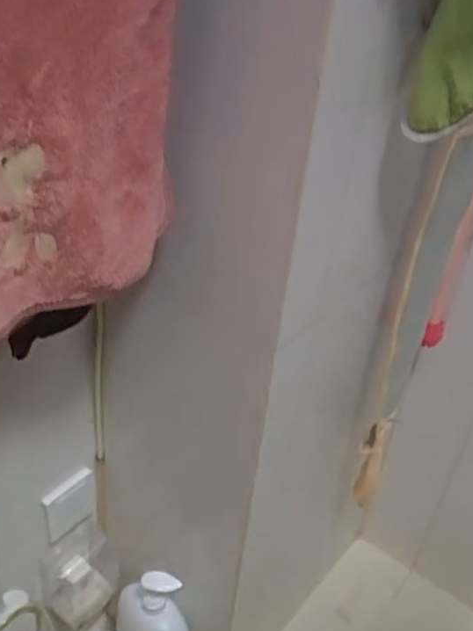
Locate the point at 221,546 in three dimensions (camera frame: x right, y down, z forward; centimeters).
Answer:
(-2.4, 38.3, 108.7)

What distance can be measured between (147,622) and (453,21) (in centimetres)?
84.8

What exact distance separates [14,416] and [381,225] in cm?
53.6

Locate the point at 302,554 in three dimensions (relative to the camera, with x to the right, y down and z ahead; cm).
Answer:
(11.8, 42.7, 117.9)

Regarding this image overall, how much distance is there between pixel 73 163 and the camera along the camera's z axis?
482 millimetres

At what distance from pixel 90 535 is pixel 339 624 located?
0.54 m

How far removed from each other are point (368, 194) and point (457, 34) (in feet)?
0.82

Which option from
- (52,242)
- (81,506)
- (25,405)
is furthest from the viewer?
(81,506)

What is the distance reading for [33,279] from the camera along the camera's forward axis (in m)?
0.52

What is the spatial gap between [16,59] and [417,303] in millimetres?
631

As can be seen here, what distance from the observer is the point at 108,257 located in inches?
21.82

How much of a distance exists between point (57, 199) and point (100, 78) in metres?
0.09

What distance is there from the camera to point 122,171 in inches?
20.66

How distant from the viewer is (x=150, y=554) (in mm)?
1047

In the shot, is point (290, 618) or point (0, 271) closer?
point (0, 271)

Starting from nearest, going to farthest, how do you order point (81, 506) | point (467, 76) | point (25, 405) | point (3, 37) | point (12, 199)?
1. point (3, 37)
2. point (12, 199)
3. point (467, 76)
4. point (25, 405)
5. point (81, 506)

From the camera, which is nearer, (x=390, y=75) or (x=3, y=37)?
(x=3, y=37)

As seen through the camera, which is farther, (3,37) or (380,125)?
(380,125)

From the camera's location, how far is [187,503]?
1.06 m

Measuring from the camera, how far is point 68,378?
87.9cm

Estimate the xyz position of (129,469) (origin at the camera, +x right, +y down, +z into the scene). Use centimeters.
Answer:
(-16.4, 23.7, 100.5)

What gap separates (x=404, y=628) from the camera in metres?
1.25

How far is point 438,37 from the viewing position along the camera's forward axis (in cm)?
59.1
